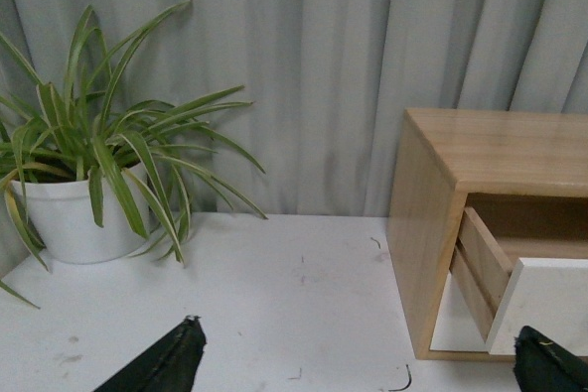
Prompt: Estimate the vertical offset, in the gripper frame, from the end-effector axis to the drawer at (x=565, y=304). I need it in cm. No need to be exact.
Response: down 9 centimeters

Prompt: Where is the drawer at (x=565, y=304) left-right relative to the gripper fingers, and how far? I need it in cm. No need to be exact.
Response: right 15 centimeters

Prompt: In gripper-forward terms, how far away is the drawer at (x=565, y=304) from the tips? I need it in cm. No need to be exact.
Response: 12 centimeters

